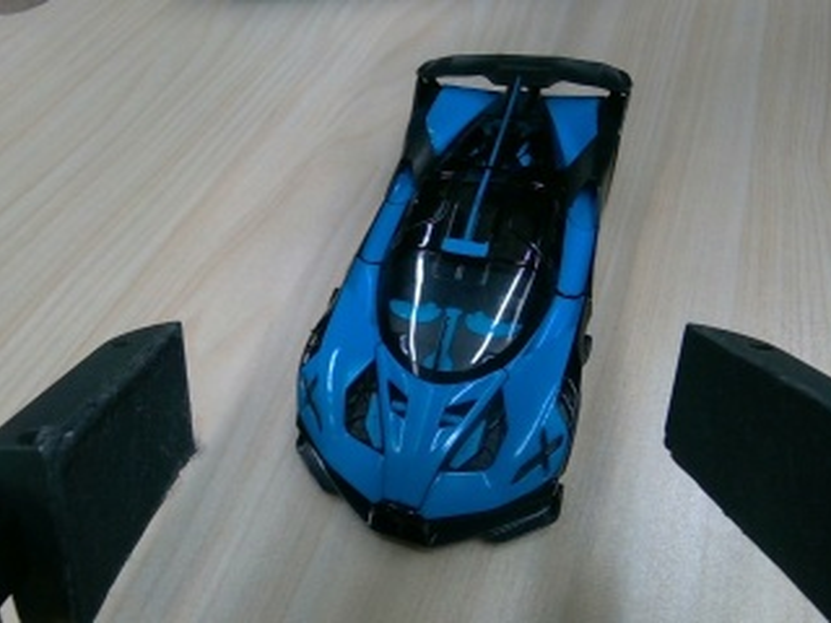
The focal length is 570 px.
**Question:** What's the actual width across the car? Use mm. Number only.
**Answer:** 64

